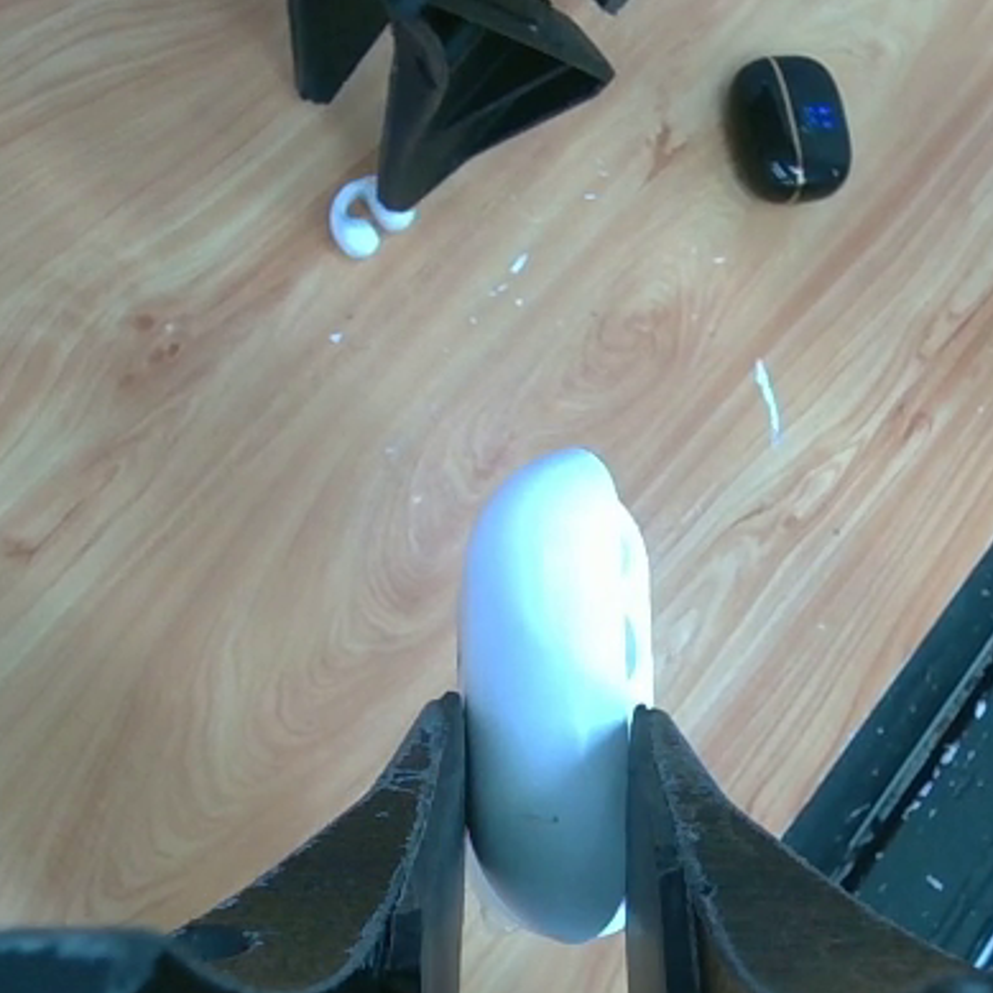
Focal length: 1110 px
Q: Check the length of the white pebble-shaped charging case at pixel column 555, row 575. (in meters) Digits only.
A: 0.063
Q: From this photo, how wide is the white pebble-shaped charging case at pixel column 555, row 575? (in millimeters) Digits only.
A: 24
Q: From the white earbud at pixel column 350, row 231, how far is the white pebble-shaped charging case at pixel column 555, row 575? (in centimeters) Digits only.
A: 25.3
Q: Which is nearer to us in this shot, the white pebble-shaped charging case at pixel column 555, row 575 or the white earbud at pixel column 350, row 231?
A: white pebble-shaped charging case
